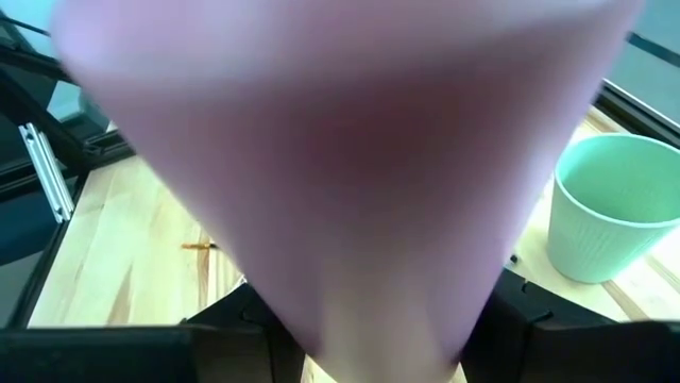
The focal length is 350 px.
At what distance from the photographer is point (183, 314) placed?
0.36 m

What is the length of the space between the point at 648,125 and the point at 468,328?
1.374 ft

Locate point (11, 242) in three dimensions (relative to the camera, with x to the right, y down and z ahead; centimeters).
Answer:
(-103.3, 15.6, 105.0)

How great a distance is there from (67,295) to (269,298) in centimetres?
49.5

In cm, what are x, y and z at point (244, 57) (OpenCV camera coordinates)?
(-1.1, -1.5, 3.8)

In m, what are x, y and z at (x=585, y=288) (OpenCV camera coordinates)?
(0.201, 0.082, 0.285)

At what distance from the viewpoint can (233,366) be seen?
0.04m

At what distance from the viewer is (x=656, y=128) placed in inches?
13.91

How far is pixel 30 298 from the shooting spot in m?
0.43

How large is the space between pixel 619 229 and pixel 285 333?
23.1cm

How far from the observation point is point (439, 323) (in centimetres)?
6.6

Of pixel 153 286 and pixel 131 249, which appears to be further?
pixel 131 249

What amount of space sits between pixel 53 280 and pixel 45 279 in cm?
1.6

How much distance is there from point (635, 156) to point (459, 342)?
25.9cm

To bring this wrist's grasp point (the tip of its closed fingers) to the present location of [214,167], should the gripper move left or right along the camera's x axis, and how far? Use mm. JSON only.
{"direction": "left", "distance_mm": 27}

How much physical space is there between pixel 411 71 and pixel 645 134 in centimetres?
45.3

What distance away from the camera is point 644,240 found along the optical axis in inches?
8.49

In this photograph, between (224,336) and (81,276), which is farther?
(81,276)

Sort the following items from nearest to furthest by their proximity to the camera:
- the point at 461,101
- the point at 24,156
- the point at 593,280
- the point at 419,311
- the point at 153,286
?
1. the point at 461,101
2. the point at 419,311
3. the point at 593,280
4. the point at 153,286
5. the point at 24,156

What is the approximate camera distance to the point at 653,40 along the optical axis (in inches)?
68.36

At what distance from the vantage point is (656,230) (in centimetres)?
20.4

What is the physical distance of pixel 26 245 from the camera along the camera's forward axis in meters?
1.08

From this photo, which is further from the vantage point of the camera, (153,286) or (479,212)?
(153,286)

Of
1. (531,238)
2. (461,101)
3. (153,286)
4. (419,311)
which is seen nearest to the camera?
(461,101)

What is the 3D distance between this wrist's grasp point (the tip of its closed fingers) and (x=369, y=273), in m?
0.06

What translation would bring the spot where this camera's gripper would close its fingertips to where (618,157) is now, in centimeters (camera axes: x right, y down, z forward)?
(19.5, -4.4, 14.7)

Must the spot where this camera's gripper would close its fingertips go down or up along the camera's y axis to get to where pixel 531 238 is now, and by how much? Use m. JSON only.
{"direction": "down", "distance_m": 0.027}
